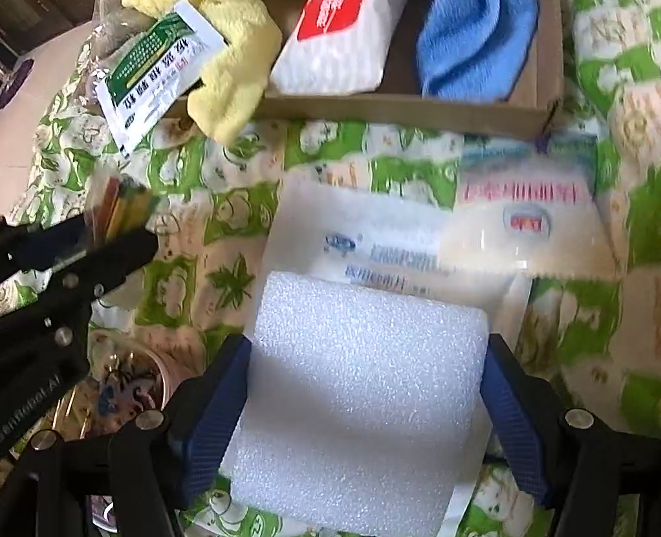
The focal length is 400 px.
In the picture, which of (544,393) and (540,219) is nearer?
(544,393)

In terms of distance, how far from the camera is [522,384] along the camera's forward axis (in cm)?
8.5

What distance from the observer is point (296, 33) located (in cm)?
18.0

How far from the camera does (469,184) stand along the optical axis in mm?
155

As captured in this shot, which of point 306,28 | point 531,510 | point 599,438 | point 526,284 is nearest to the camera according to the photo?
point 599,438

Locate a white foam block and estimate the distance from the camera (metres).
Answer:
(363, 401), 0.107 metres

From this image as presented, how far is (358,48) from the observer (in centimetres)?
15.4

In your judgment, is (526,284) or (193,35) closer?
(526,284)

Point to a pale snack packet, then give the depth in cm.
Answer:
(529, 224), 13.5 cm

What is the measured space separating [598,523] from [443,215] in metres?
0.134

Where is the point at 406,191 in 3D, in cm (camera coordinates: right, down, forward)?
(3.3, -3.4, 17.1)

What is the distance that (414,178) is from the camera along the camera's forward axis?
0.570 ft

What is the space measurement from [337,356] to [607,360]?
0.083 m

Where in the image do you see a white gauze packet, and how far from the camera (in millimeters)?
(370, 244), 167 millimeters

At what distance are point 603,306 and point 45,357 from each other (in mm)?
184

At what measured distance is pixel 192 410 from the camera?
0.082 meters

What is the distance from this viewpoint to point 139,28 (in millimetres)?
217

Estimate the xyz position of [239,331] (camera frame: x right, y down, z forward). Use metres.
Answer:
(-0.043, 0.030, 0.185)

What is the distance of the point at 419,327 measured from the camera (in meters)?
0.109

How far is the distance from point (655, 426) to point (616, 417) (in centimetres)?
1.4
